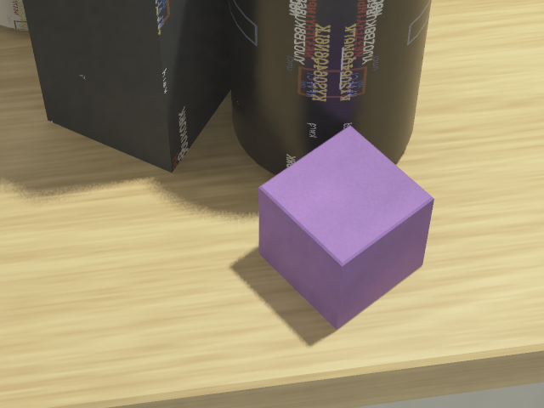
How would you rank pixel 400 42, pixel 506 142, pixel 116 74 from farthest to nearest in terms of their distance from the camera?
pixel 506 142 > pixel 116 74 > pixel 400 42

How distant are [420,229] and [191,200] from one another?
98mm

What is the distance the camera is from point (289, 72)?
0.474m

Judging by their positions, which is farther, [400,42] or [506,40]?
[506,40]

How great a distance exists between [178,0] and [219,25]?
0.049 meters

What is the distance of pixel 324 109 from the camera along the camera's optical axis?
48.6 cm

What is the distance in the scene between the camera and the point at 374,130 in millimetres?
503

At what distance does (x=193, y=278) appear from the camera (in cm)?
50.6

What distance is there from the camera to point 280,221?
1.568 ft

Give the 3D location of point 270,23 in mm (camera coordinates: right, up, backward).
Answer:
(0, 63, -459)

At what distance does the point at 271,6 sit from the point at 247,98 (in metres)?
0.060

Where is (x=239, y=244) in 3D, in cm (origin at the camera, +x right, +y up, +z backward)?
(-1.3, -1.6, -51.5)

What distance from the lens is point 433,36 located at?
0.581m

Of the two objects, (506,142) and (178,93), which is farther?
(506,142)

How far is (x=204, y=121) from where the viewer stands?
1.792 feet

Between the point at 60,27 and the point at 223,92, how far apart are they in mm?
87

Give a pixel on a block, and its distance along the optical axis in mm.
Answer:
[343,225], 466 mm

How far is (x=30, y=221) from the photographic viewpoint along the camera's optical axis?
521 mm
